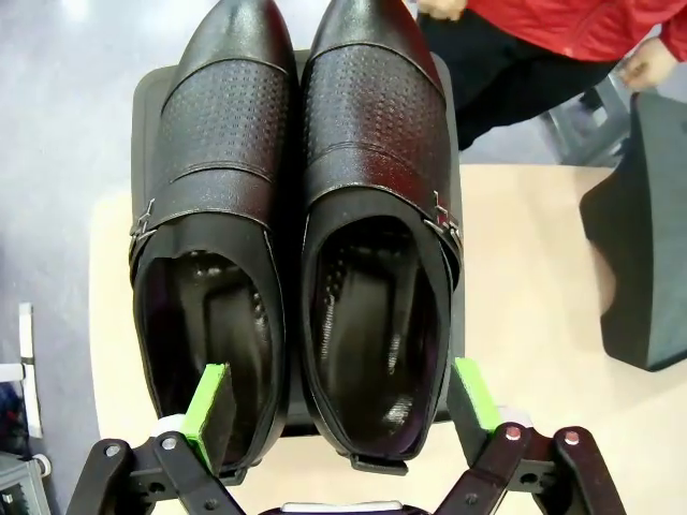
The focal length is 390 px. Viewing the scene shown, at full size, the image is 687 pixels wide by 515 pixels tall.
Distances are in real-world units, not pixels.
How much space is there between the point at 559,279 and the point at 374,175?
0.28 meters

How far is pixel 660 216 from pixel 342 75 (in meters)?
0.29

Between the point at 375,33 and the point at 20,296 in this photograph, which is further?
the point at 20,296

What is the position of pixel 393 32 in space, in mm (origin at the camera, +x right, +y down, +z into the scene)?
(27, -122, 181)

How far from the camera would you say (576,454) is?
0.301ft

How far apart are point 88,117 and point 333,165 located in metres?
1.55

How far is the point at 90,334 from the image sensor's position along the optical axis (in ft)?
0.99

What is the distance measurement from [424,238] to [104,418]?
1.062ft

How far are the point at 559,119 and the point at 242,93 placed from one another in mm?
1486

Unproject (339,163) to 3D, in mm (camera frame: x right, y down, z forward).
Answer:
(-1, -40, 152)

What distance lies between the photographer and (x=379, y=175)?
14.8cm

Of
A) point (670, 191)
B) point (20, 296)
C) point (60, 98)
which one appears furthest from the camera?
point (60, 98)

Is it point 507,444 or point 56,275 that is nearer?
point 507,444

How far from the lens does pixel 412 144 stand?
164 millimetres

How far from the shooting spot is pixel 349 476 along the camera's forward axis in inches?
11.59

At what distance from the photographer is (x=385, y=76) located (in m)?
0.17

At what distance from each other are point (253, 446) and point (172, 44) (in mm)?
1611

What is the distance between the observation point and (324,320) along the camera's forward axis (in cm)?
15.4

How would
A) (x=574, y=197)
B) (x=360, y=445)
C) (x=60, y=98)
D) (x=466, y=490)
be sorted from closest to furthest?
(x=466, y=490), (x=360, y=445), (x=574, y=197), (x=60, y=98)

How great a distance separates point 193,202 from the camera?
142 millimetres

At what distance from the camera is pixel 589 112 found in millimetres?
1228

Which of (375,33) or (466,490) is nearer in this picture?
(466,490)

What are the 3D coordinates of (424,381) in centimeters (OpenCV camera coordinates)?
(3.5, 5.1, 16.0)
